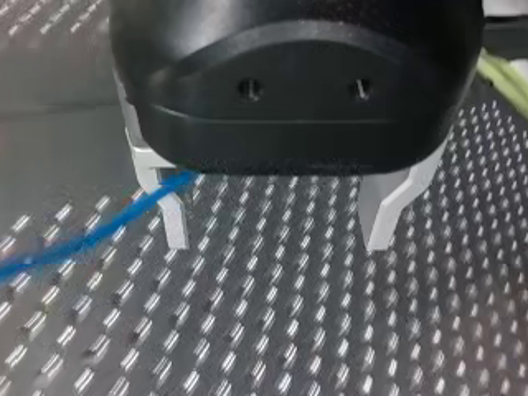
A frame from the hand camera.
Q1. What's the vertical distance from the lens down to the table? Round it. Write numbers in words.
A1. twenty-one centimetres

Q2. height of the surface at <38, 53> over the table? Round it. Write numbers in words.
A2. zero centimetres

